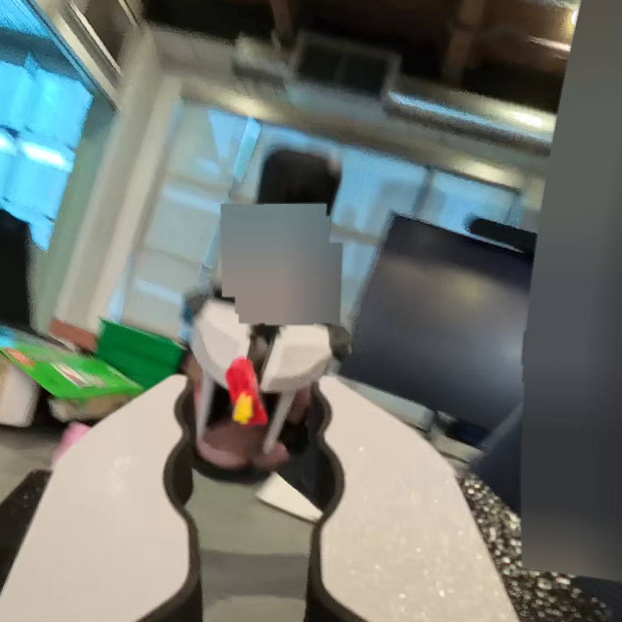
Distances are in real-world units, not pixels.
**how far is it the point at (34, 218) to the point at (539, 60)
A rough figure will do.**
Approx. 4.2 m

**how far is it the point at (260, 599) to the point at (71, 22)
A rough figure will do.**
Approx. 4.3 m

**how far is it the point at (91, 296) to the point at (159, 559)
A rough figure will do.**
Approx. 4.8 m

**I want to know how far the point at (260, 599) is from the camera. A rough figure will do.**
Approx. 0.3 m

